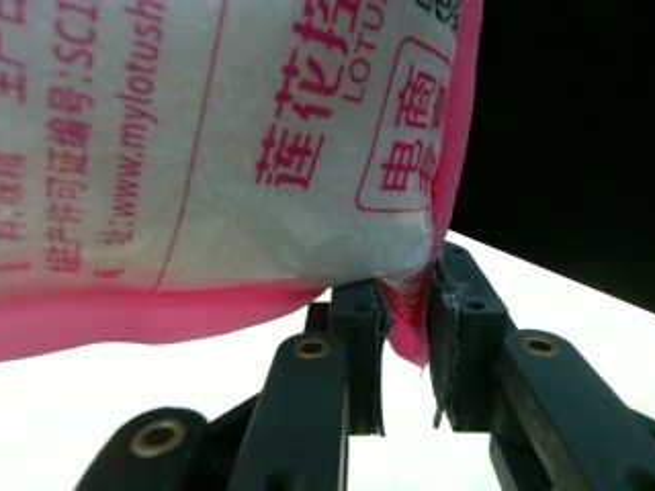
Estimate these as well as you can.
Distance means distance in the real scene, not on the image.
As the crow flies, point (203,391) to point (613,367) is 20.3 cm.
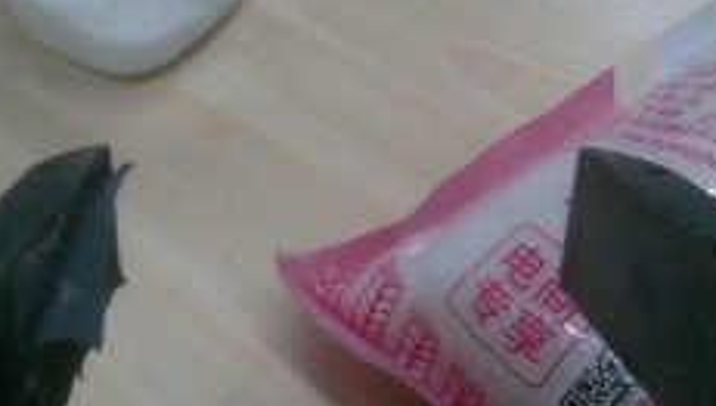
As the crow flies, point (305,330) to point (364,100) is 7.8 cm.
